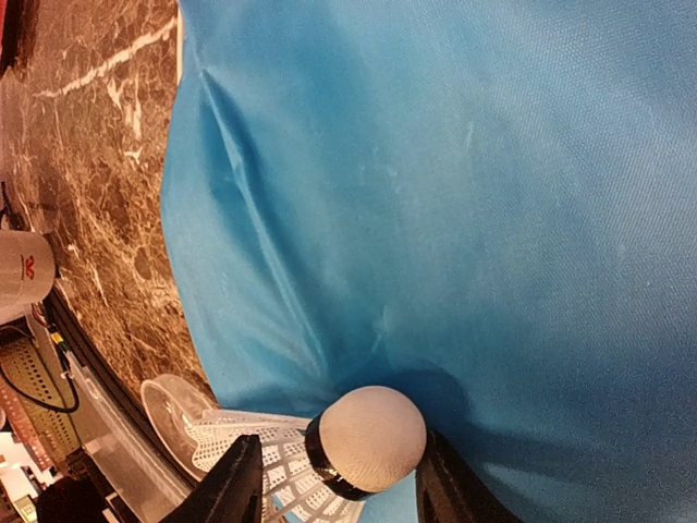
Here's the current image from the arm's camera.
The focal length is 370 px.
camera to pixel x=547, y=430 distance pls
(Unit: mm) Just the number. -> 63
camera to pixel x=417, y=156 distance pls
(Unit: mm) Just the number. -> 63
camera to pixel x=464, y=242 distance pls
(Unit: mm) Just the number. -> 64
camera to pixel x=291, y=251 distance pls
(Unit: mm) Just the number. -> 84
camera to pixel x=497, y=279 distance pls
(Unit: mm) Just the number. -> 62
